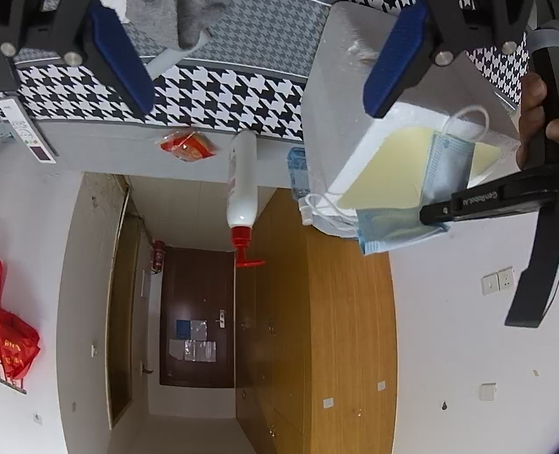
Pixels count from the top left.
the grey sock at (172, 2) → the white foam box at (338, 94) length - 16.0 cm
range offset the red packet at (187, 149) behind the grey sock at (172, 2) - 24.5 cm
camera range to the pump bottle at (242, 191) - 35.4 cm
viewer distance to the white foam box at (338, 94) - 20.5 cm
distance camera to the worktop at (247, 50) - 25.2 cm
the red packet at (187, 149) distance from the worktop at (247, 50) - 18.9 cm
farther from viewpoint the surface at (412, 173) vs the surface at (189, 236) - The surface at (189, 236)
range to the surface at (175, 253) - 367.7 cm
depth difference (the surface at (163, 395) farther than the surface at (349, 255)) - 137.0 cm
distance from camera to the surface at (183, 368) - 318.5 cm
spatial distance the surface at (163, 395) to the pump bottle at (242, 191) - 387.7 cm
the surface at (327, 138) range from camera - 23.7 cm
